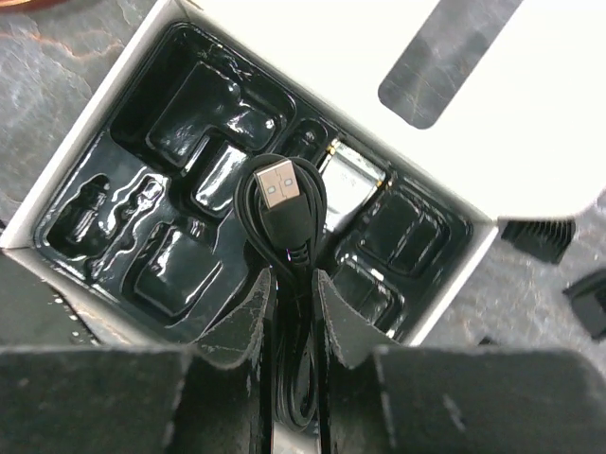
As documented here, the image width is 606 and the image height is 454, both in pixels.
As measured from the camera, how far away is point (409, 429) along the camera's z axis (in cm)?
3.1

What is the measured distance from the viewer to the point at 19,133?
0.998 feet

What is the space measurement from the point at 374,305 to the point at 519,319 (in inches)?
5.66

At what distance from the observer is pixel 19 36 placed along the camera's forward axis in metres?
0.300

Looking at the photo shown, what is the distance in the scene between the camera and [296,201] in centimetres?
13.1

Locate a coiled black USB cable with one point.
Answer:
(277, 189)

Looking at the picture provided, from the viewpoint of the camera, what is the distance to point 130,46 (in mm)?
241

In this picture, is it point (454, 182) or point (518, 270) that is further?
point (518, 270)

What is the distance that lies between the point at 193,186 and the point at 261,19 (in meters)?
0.120

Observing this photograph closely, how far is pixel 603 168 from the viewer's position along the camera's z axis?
194 millimetres

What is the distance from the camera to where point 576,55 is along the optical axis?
23.5 cm

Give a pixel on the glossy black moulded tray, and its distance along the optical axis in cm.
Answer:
(180, 132), 26.6 cm

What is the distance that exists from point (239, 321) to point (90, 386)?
62mm

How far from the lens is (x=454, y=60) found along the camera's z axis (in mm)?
238

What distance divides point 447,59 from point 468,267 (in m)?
0.138

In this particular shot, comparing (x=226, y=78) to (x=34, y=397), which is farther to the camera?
(x=226, y=78)

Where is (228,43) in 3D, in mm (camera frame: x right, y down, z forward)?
(-49, -126, 250)

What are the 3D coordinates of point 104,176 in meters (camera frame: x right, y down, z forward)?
(-0.135, -0.035, 0.253)

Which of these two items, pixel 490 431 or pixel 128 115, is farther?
pixel 128 115
